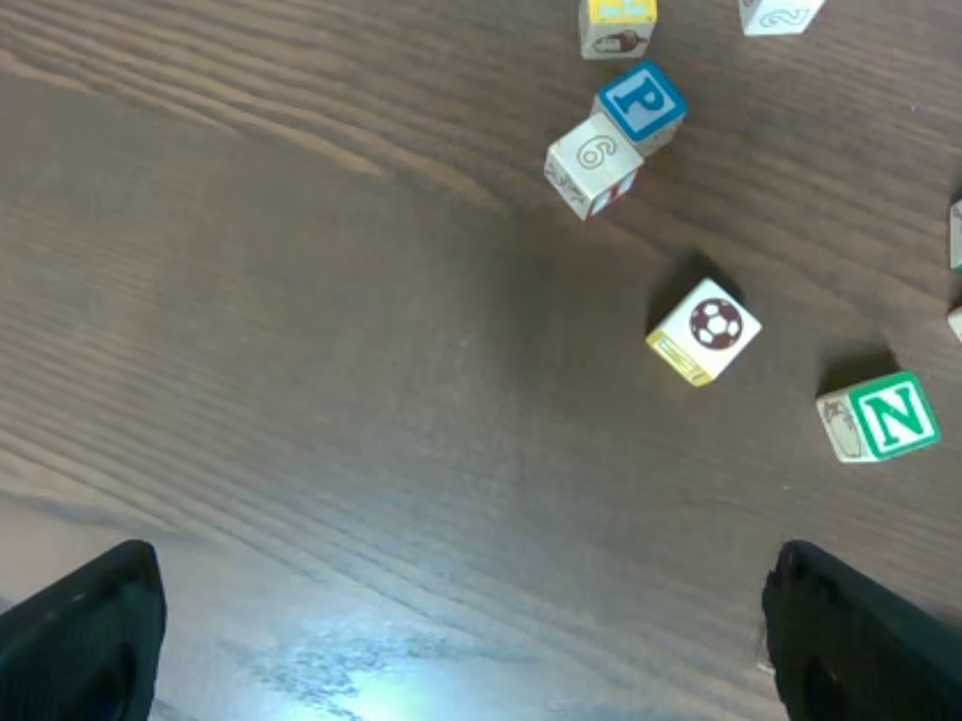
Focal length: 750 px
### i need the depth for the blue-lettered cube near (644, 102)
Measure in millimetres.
325

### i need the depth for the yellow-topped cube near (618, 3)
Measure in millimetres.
335

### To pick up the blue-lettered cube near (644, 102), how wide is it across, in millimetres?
35

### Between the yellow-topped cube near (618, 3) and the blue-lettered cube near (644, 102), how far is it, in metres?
0.050

